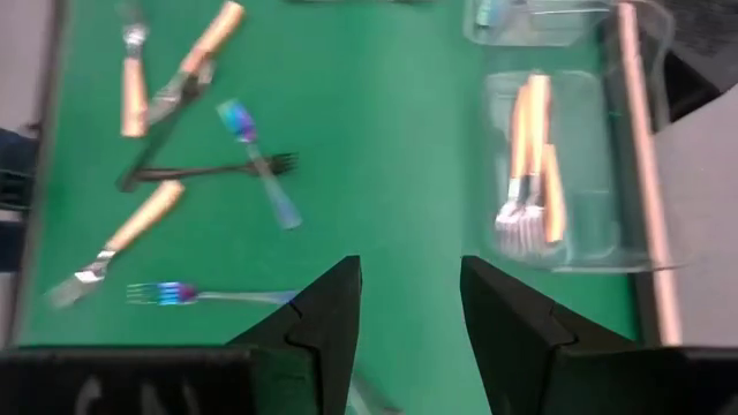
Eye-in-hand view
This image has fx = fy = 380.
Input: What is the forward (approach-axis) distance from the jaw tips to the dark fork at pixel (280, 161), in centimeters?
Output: Around 36.2 cm to go.
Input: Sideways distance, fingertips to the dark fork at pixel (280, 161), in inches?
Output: From here, 5.0 in to the left.
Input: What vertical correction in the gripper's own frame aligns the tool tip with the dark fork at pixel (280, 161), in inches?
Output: The gripper's vertical error to the dark fork at pixel (280, 161), expressed in its own frame, is 2.0 in down.
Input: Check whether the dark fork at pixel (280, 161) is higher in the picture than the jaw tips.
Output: Yes.
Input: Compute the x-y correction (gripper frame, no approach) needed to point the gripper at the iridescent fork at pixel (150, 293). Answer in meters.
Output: In the gripper's own frame, pointing the fingers straight at the iridescent fork at pixel (150, 293) calls for a shift of 0.281 m to the left and 0.196 m down.
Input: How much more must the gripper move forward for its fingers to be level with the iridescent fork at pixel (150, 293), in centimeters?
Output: The iridescent fork at pixel (150, 293) is 28.9 cm ahead.
